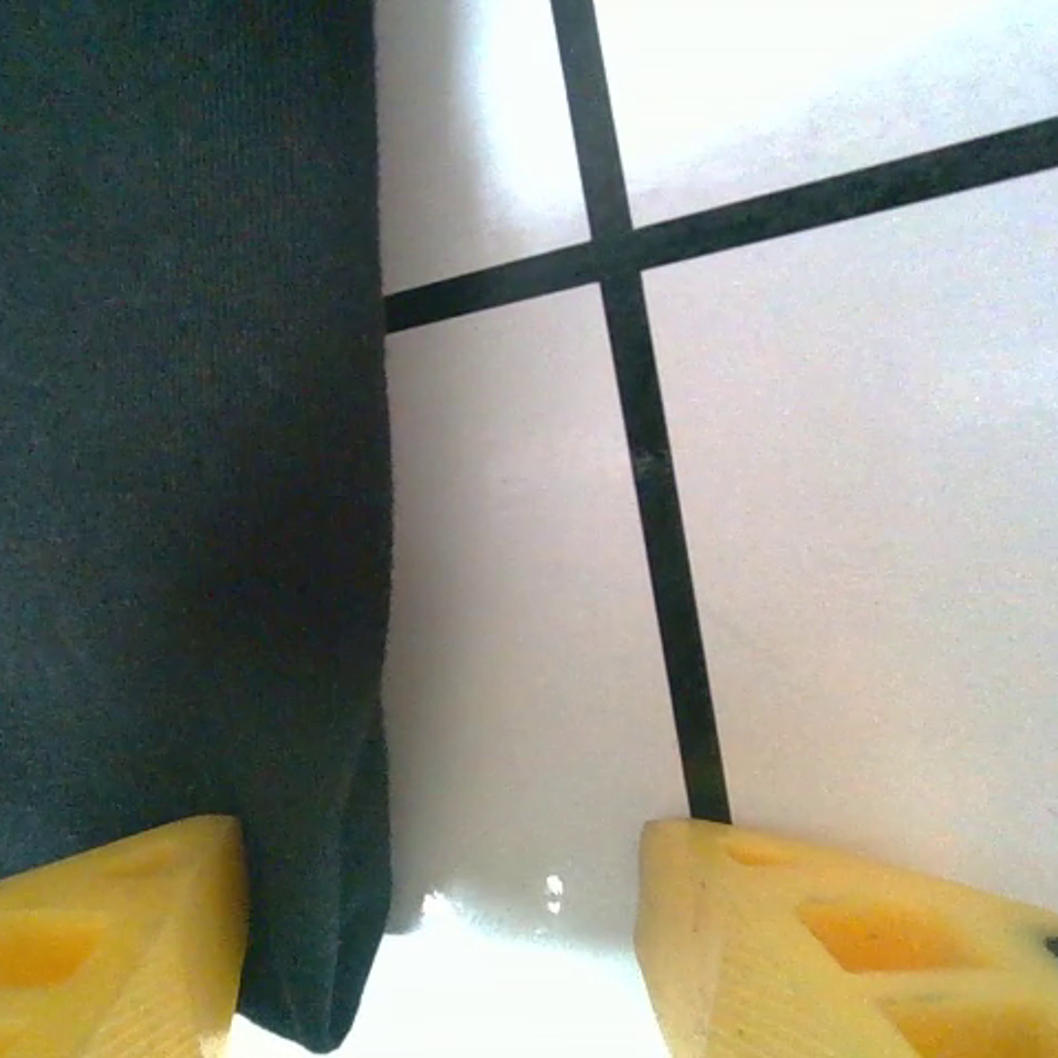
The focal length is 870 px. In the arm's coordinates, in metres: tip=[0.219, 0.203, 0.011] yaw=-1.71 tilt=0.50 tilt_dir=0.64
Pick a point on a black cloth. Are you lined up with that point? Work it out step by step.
Black cloth: at (56, 486)
Where the gripper would land: (448, 853)
Gap right in the picture ≈ -0.044 m
Gap up in the picture ≈ 0.040 m
Picture right, in the arm's axes = (cos(yaw), sin(yaw)) = (cos(-1.71), sin(-1.71)) = (-0.139, -0.990)
Picture up, in the arm's axes = (-sin(yaw), cos(yaw)) = (0.990, -0.139)
Move = gap right * picture right + gap up * picture up = -0.044 * (-0.139, -0.990) + 0.040 * (0.990, -0.139) = (0.046, 0.038) m
New position = tip + move = (0.219, 0.203) + (0.046, 0.038) = (0.265, 0.241) m
Length of the move = sqrt(0.046^2 + 0.038^2) = 0.060 m
Lined up (within 0.02 m)? 0.060 >= 0.02, so no
